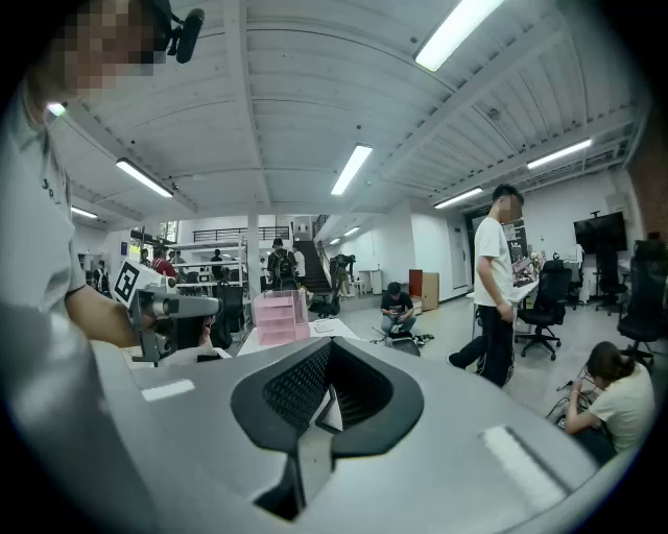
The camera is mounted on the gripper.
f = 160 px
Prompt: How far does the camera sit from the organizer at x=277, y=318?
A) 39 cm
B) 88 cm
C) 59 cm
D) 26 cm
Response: B

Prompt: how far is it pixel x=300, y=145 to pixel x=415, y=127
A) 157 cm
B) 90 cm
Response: A

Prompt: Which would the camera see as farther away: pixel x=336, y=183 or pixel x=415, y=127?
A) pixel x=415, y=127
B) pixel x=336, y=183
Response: B

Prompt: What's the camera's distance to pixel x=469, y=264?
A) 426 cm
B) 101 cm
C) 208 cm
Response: A

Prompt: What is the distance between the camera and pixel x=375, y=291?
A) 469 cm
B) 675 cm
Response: A

